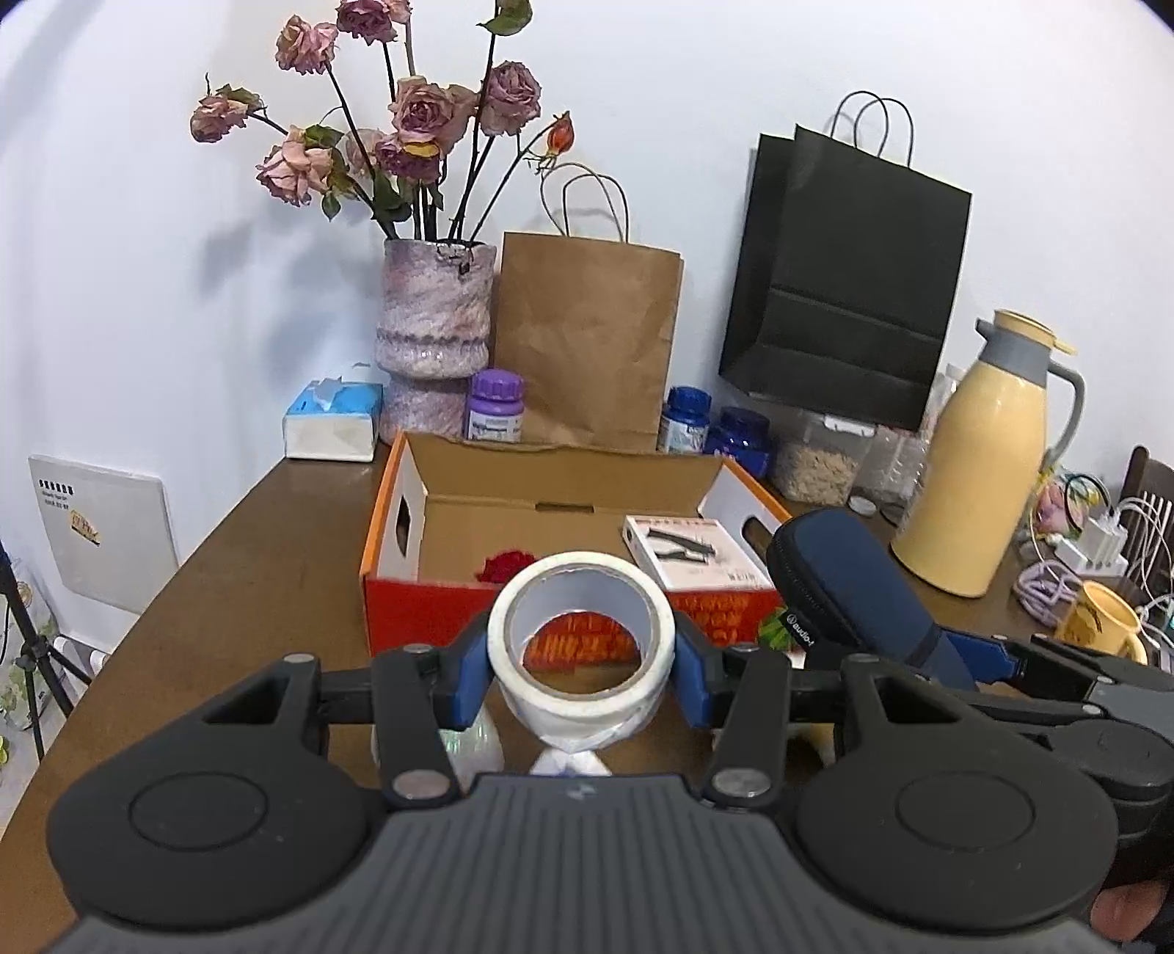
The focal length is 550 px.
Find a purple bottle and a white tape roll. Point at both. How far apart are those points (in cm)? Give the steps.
Purple bottle: at (495, 392), depth ~ 57.7 cm
White tape roll: at (560, 584), depth ~ 15.0 cm
Gap in the image plane ~ 15.8 cm
Depth gap = 57.7 - 15.0 = 42.7 cm
Distance = sqrt(gap in the image plane**2 + depth gap**2) = sqrt(15.8**2 + 42.7**2) = 45.5 cm
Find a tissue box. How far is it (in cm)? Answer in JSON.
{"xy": [332, 419], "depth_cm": 54.2}
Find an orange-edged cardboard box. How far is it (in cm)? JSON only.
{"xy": [454, 505], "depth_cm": 51.6}
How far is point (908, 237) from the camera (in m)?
0.52
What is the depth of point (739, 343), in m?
0.63
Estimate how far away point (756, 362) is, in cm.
58.4
